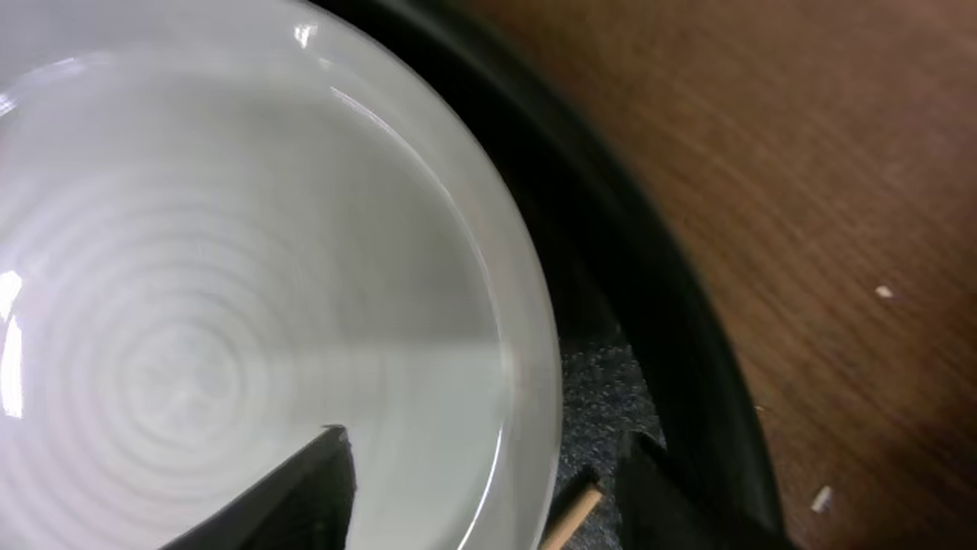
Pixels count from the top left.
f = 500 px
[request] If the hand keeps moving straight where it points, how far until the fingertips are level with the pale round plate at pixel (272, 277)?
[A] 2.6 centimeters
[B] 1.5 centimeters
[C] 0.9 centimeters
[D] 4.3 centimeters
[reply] [D] 4.3 centimeters
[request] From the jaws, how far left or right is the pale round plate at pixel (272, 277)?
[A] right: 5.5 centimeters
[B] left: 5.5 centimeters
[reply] [B] left: 5.5 centimeters
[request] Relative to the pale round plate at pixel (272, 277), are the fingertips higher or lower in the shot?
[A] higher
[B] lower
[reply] [B] lower
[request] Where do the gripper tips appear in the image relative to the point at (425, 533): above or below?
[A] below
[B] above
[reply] [B] above
